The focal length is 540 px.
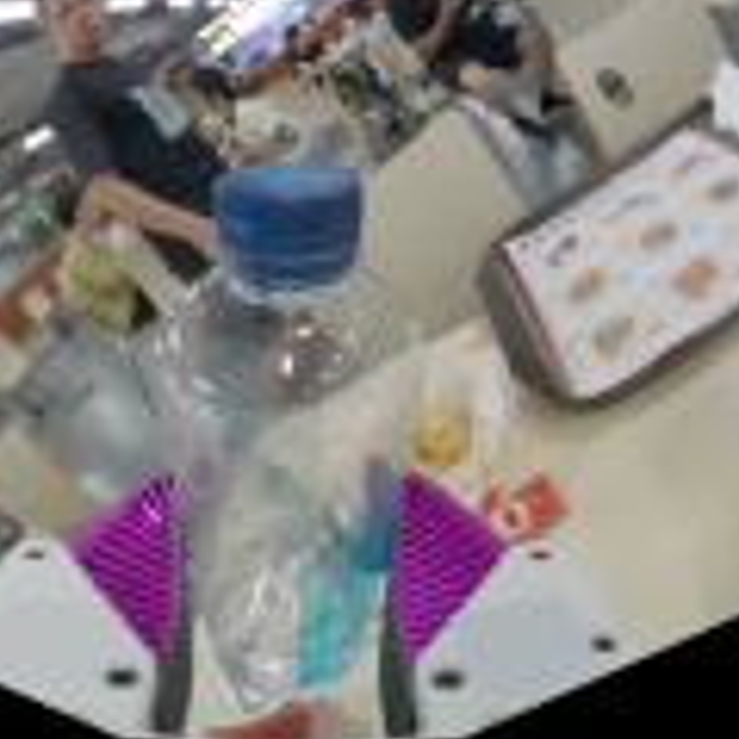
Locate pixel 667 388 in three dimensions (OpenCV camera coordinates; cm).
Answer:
(21.7, 2.3, 35.1)

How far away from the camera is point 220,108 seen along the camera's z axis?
2.305 meters

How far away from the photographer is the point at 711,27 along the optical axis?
591 mm

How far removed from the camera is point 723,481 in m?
0.274

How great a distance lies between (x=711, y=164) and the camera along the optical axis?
44.0cm

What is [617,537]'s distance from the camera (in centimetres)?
30.2

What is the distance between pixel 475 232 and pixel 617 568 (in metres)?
0.553

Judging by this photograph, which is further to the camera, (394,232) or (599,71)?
(394,232)

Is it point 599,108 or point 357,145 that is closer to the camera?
point 599,108

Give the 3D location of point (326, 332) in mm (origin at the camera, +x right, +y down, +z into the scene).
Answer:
(-7, -6, 87)

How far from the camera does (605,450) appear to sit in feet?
1.158

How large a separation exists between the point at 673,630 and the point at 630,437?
0.150m

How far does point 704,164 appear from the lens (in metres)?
0.446

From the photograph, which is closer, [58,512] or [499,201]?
[499,201]

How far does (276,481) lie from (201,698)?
39.8 cm

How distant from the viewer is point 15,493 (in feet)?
3.568

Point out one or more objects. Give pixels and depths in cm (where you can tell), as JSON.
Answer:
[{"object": "big printed sheet", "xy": [667, 232], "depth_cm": 43.4}, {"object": "small crinkly packet", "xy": [468, 381]}, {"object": "blue cap", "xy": [288, 214]}, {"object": "pale worktop", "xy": [655, 412], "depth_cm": 34.5}, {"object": "clear plastic water bottle", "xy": [282, 412]}]

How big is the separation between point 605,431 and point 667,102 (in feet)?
1.758
